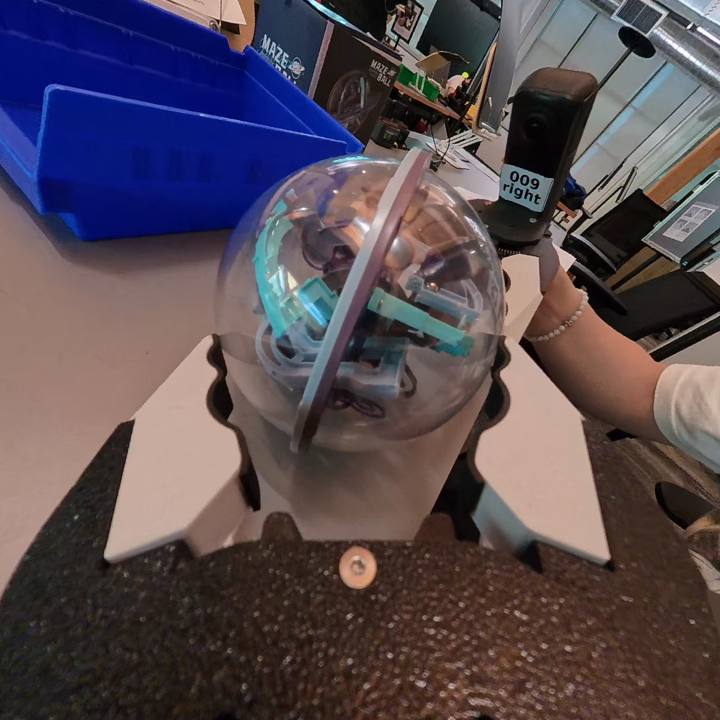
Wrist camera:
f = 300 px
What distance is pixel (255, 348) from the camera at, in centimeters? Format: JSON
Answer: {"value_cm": 11.6}
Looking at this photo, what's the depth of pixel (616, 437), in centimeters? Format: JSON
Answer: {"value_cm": 90.1}
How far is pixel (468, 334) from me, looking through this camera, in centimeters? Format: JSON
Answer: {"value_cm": 11.8}
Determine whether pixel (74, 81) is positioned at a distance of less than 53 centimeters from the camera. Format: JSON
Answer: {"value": true}
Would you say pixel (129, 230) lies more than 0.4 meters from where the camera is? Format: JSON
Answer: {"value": false}
